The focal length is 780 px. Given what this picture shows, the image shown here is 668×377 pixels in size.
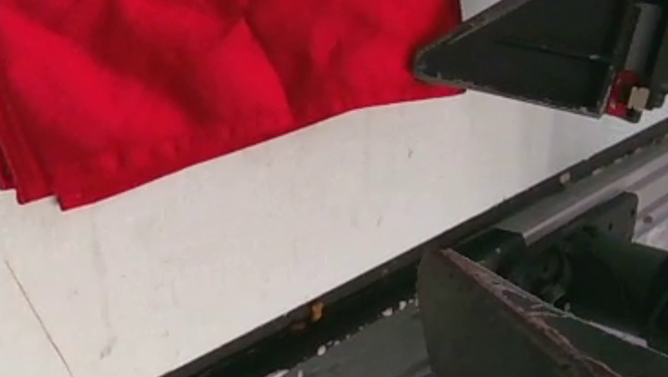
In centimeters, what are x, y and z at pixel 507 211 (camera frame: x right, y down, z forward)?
(10.9, 1.4, 52.9)

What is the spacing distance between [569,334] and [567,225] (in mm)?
495

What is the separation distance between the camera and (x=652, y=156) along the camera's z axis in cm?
69.4

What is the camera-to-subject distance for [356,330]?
1.368 feet

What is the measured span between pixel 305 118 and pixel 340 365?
0.140 m

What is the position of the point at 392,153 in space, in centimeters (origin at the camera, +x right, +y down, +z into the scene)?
(2.8, -1.8, 40.9)

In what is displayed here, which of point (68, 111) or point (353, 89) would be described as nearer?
point (68, 111)

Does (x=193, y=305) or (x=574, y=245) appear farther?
(x=574, y=245)

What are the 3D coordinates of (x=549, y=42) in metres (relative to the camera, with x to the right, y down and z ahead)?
(0.090, -0.063, 0.352)

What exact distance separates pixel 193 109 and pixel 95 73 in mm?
47

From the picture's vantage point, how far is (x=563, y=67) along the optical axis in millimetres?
353

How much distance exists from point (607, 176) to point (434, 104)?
25.7 cm

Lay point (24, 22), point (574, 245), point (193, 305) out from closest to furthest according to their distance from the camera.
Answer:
point (24, 22) → point (193, 305) → point (574, 245)

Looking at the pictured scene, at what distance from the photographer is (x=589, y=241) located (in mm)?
577

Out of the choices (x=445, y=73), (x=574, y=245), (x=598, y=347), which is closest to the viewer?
(x=598, y=347)

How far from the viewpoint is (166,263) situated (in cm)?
30.6

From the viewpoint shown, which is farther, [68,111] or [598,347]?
[68,111]

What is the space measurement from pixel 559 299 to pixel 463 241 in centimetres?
11.6

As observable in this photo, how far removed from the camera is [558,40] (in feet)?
1.152

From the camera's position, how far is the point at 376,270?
1.408ft

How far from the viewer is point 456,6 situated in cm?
40.8

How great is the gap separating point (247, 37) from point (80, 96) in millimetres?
81

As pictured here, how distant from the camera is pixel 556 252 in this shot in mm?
564
